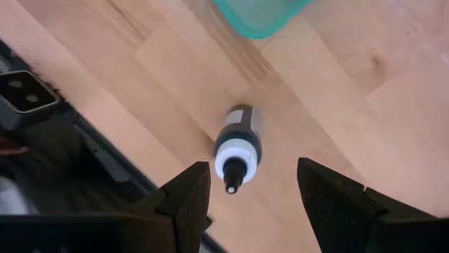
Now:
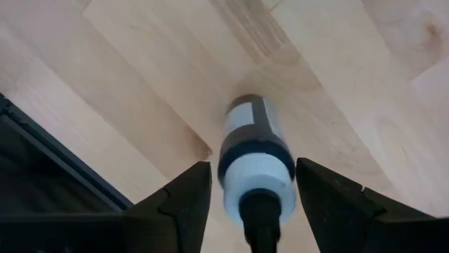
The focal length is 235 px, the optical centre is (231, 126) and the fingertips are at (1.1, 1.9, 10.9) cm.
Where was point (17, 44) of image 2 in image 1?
[89, 76]
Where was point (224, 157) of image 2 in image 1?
[218, 143]
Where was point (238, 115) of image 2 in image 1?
[232, 117]
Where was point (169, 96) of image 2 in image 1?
[187, 107]
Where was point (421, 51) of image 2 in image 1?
[370, 75]
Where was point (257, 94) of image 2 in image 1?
[249, 105]
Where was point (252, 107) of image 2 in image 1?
[242, 113]
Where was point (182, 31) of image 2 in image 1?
[199, 64]
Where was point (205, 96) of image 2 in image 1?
[212, 106]
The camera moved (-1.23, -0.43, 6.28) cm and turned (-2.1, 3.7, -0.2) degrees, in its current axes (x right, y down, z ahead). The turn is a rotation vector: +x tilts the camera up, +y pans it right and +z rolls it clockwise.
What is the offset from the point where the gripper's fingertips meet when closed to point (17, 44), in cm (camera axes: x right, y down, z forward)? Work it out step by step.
In image 1: (89, 76)
Lens distortion: small
Without the rotation = (89, 76) rotated by (2.1, -3.7, 0.2) degrees = (66, 64)
Shift in x = 66 − 17 = 49 px
Pixels from centre = 66 − 231 = -165 px
Depth = (focal length × move right − pixels from centre × move ahead) ÷ shift = (235 × (-1.23) − (-165) × 6.28) ÷ 49 = (-289.05 − (-1036.2)) ÷ 49 = 747.15 ÷ 49 = 15.2 cm
Right of the camera ≈ -14.1 cm
Down from the camera ≈ -5.4 cm
From the fingertips = (right, down, depth) − fingertips = (-14.1, -5.4, 15.2) − (1.1, 1.9, 10.9) = (-15.2, -7.3, 4.3) cm
If I closed now, would that point be between the fingertips? no
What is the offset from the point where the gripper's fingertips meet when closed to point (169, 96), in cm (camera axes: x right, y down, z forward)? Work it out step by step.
In image 1: (187, 107)
Lens distortion: small
Without the rotation = (187, 107) rotated by (2.1, -3.7, 0.2) degrees = (171, 98)
Shift in x = 171 − 169 = 2 px, too small to triangulate
Depth ≈ 16.6 cm
Right of the camera = (x − centre x) × depth ÷ focal length = (169 − 231) × 16.6 ÷ 235 = -4.4 cm
Down from the camera = (y − centre y) × depth ÷ focal length = (96 − 126) × 16.6 ÷ 235 = -2.1 cm
From the fingertips = (right, down, depth) − fingertips = (-4.4, -2.1, 16.6) − (1.1, 1.9, 10.9) = (-5.5, -4.0, 5.7) cm
If I closed now, would that point be between the fingertips? no
